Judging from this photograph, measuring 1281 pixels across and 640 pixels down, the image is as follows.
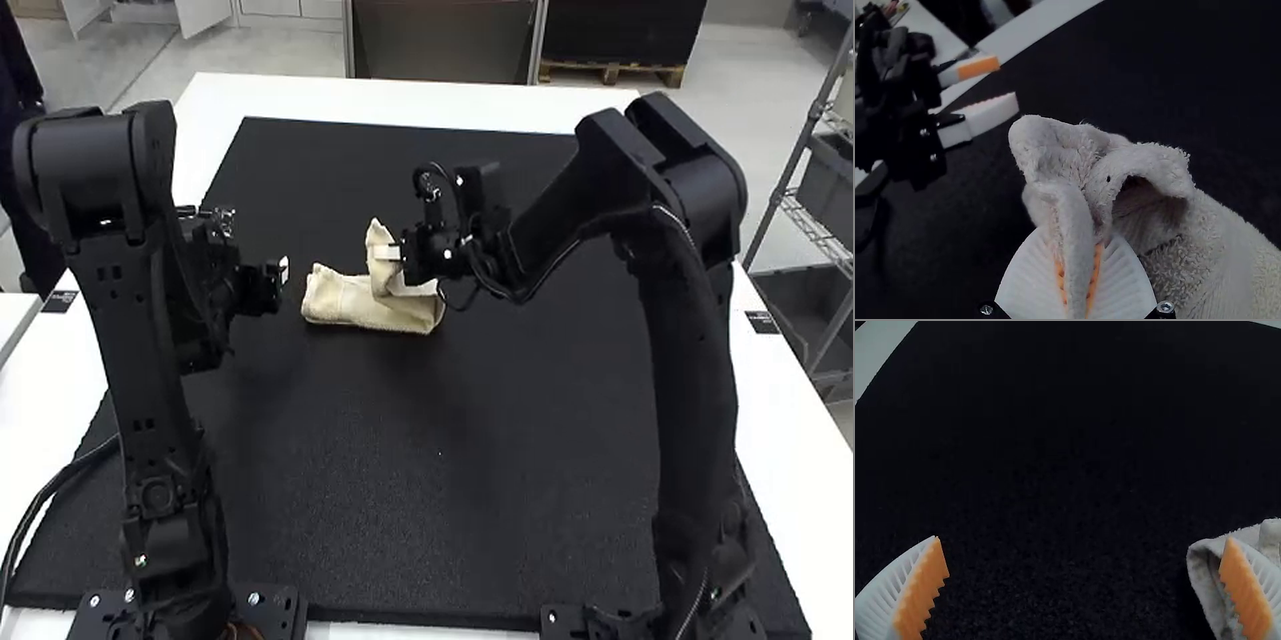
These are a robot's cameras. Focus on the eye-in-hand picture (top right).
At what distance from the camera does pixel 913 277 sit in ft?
0.962

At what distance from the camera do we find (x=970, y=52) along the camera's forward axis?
0.648 metres

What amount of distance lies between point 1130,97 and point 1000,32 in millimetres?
401

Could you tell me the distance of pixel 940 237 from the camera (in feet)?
1.028

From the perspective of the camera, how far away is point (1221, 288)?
148mm

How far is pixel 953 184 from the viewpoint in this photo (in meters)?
0.355

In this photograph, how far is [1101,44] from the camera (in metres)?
0.413

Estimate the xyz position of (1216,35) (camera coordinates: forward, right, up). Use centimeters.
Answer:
(34.0, 15.3, 13.9)

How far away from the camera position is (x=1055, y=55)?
0.443 meters

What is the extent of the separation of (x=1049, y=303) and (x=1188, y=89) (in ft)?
0.831

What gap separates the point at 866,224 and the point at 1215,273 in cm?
39.7

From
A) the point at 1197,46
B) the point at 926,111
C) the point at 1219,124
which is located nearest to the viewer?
the point at 926,111

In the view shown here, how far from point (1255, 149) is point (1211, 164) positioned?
37mm

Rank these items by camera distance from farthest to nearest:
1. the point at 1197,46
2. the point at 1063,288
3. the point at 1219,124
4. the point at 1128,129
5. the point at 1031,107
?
1. the point at 1031,107
2. the point at 1197,46
3. the point at 1128,129
4. the point at 1219,124
5. the point at 1063,288

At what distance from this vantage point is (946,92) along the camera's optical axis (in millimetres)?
514

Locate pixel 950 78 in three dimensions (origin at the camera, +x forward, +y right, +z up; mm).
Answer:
(318, -113, 82)

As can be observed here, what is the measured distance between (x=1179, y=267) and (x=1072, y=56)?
0.328m

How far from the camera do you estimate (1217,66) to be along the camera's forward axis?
308 mm

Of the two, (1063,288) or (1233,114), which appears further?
(1233,114)

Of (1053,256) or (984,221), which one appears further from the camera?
(984,221)

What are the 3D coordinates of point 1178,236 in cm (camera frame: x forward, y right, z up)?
(15.1, 4.6, -3.0)

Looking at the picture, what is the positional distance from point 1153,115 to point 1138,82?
0.052 m
